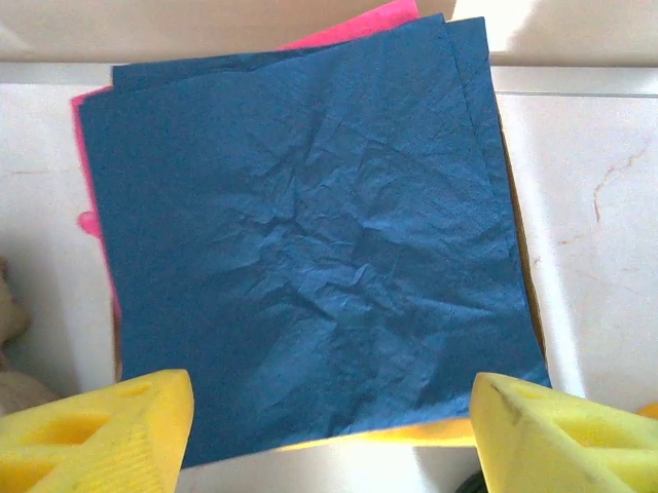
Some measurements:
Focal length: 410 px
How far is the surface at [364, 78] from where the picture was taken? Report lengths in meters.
That's 0.205 m.

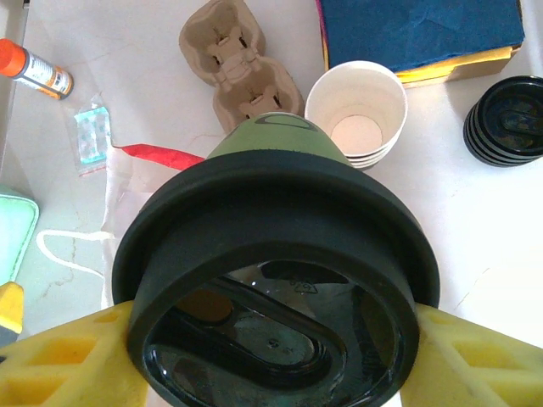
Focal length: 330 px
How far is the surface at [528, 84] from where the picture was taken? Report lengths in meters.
That's 0.347 m.

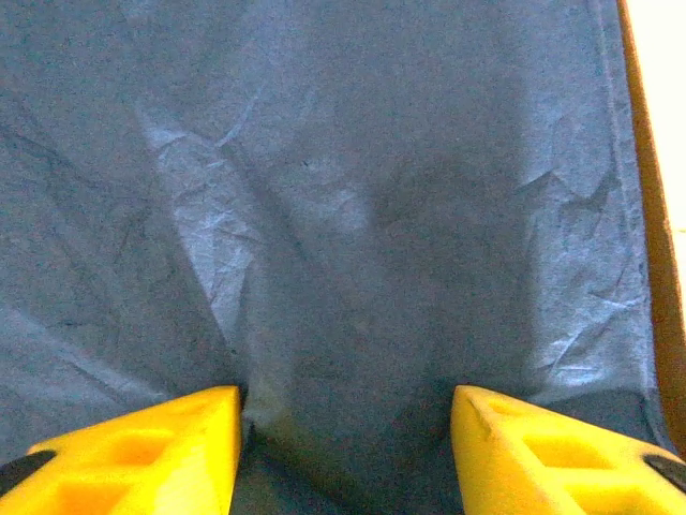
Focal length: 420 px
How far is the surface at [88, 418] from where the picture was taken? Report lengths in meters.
That's 0.092 m.

